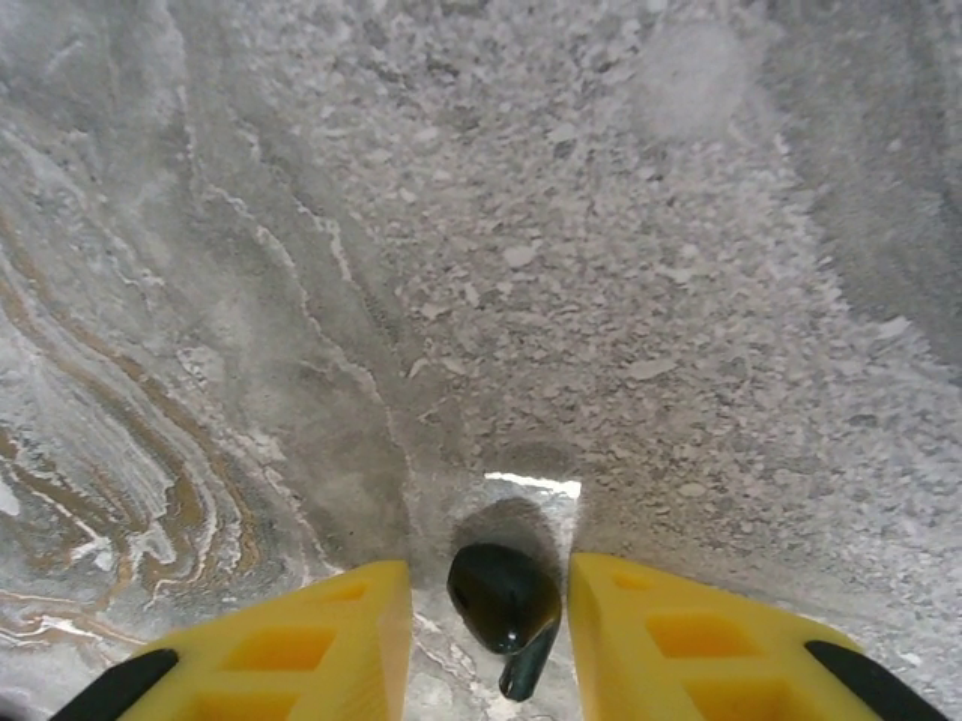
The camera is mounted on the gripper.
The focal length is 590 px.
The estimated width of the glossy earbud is 14 mm.
